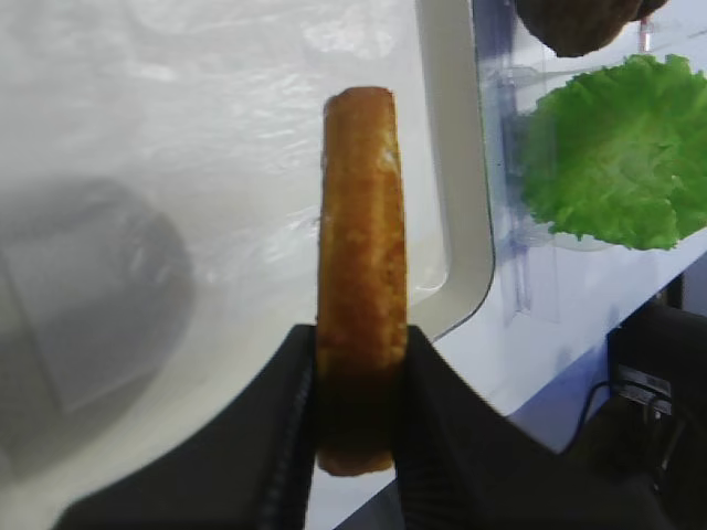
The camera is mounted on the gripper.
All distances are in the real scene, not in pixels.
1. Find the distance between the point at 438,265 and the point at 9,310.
8.5 inches.
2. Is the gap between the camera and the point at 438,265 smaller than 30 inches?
Yes.
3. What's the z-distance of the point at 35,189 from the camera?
7.5 inches.
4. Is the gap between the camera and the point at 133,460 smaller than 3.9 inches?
No.
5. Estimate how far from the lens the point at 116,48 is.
7.8 inches.
